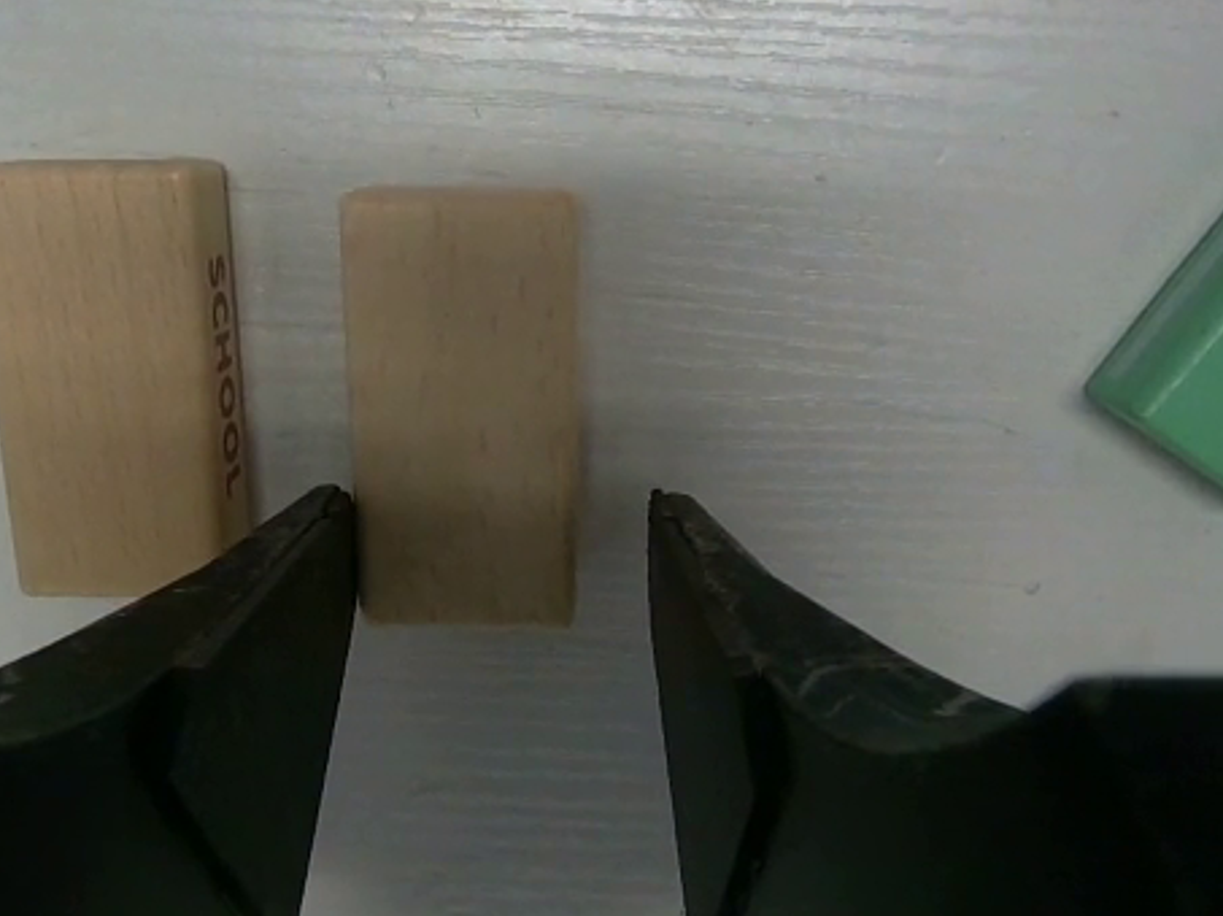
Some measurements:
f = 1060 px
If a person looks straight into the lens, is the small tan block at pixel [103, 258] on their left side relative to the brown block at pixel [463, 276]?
no
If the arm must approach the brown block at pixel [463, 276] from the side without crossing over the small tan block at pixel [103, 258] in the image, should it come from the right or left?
right
